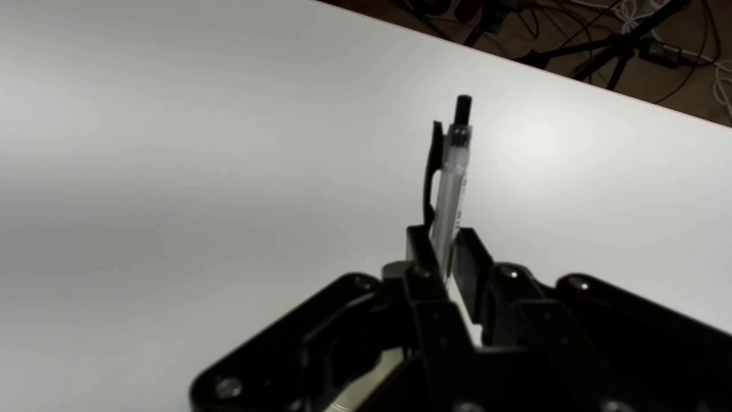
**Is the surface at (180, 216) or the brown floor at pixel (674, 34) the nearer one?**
surface at (180, 216)

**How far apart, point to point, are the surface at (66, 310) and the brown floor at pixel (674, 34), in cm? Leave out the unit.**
197.0

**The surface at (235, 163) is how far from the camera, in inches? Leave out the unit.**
13.5

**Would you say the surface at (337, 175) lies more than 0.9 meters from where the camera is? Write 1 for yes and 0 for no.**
0

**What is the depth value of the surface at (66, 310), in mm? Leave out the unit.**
300

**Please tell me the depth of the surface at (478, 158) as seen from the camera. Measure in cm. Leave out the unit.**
38.5

